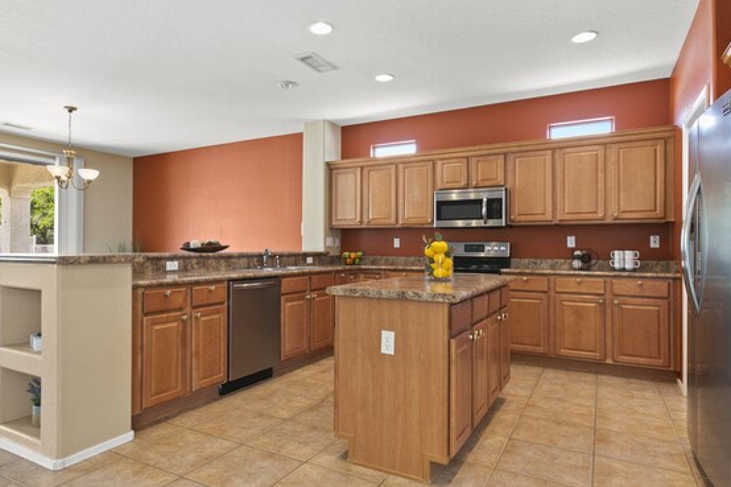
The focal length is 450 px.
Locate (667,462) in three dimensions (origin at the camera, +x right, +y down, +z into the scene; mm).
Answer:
(1599, 1166, 2445)

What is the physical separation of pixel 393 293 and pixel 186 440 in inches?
61.9

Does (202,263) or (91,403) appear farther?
(202,263)

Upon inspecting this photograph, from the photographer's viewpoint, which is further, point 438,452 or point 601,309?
point 601,309

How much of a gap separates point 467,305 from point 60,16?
11.2 ft

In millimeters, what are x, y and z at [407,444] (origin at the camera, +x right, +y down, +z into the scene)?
(205, 1000, 2233)

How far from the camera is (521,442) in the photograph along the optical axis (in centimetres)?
267

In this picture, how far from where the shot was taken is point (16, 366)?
95.7 inches

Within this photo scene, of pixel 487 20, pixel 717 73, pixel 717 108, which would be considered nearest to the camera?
pixel 717 108

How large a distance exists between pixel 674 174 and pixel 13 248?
835 centimetres

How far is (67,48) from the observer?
12.0 ft

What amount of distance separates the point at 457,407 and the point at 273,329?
6.91 feet

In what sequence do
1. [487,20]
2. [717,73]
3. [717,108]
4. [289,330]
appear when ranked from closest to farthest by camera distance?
[717,108] < [717,73] < [487,20] < [289,330]

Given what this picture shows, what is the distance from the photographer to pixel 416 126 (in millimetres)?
5726

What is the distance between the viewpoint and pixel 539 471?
2.32 meters

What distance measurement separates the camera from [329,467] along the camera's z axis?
232 cm

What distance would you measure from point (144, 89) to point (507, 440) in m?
4.64

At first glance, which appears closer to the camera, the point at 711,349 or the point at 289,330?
the point at 711,349

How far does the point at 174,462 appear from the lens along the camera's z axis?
7.64 feet

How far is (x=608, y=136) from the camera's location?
436 centimetres

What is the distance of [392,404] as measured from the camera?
7.42 ft

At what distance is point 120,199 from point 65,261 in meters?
6.28

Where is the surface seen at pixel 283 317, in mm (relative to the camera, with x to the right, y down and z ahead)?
(-751, 671, 4038)
